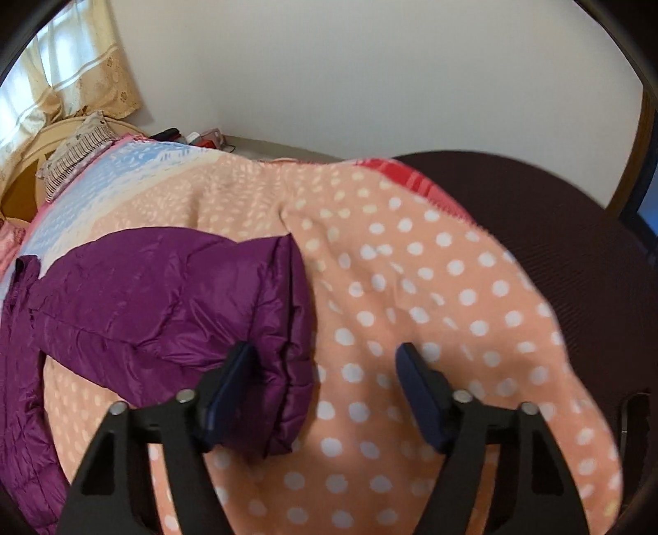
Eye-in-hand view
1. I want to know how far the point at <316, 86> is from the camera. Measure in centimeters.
87.8
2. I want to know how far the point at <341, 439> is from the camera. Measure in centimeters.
9.3
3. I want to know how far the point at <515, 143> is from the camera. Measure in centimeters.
53.4
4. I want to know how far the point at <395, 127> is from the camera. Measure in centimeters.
82.7
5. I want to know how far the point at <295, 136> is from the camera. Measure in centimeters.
123.4
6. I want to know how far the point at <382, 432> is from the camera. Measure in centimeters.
9.5
